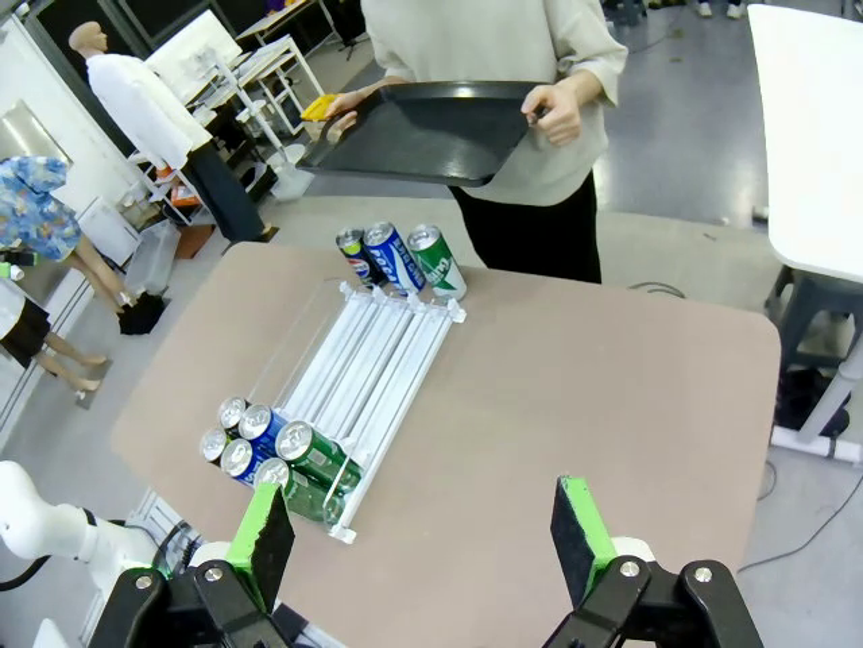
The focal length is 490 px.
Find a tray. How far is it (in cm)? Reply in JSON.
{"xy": [472, 128], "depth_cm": 69.5}
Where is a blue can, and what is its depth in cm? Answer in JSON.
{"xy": [262, 424], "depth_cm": 59.1}
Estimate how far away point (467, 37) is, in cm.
69.0
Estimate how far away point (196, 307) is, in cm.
108.1
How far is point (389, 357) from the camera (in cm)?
75.7
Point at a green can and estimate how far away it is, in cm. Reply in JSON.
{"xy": [310, 452], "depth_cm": 55.3}
